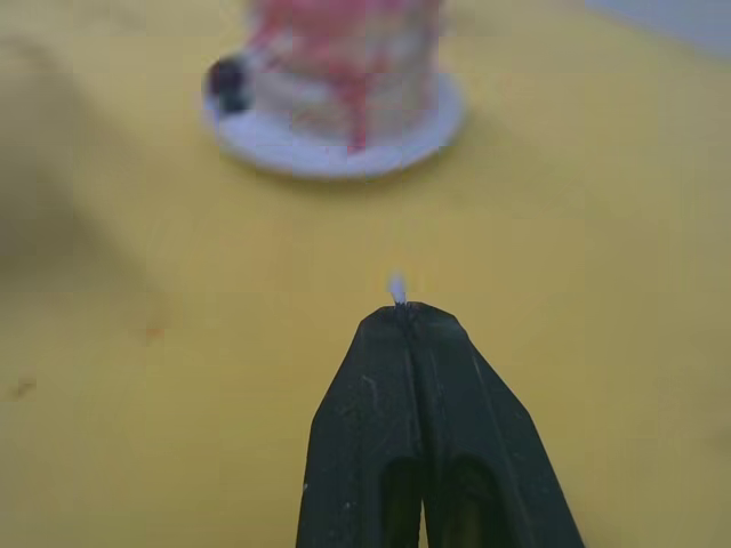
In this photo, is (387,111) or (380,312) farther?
(387,111)

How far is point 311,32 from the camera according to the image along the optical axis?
155 mm

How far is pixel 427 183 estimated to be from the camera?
18.8 centimetres

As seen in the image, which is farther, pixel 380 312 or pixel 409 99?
pixel 409 99

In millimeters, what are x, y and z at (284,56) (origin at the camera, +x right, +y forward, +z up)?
(-30, 165, 79)

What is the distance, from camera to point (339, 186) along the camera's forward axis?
0.19 meters

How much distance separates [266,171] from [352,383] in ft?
0.46

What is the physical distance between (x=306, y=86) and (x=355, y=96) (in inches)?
0.75

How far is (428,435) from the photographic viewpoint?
62mm

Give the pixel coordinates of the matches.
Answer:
(396,288)

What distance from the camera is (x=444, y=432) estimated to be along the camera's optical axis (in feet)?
0.20

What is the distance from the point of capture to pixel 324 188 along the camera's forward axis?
0.608 feet

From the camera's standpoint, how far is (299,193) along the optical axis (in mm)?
183

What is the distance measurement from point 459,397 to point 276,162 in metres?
0.13

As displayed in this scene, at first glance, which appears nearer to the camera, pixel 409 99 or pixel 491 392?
pixel 491 392

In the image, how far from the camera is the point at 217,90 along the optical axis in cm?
19.4

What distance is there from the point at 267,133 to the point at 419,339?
0.441 ft

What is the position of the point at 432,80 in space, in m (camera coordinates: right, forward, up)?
(0.028, 0.188, 0.080)
